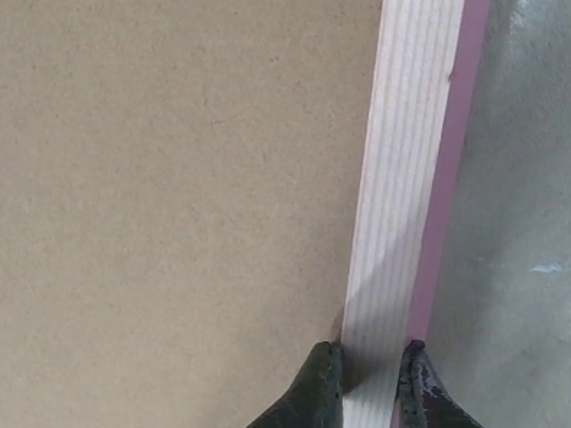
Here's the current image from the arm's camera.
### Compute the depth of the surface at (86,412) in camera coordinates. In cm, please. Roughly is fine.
approx. 26cm

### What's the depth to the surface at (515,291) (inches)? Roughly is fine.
approx. 7in

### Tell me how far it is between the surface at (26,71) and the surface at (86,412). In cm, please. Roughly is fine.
approx. 13cm

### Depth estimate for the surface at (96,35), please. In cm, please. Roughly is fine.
approx. 19cm

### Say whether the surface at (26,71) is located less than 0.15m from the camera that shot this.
no

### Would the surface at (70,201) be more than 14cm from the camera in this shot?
yes

